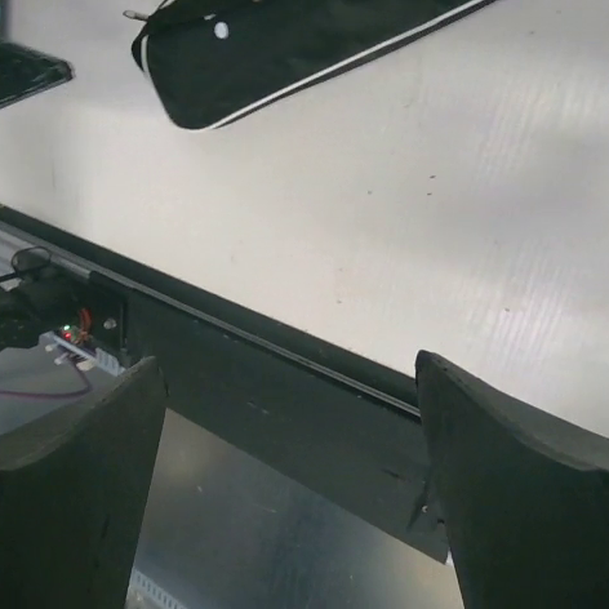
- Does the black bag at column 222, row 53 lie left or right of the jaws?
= left
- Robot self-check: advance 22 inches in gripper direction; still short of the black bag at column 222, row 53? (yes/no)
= No.
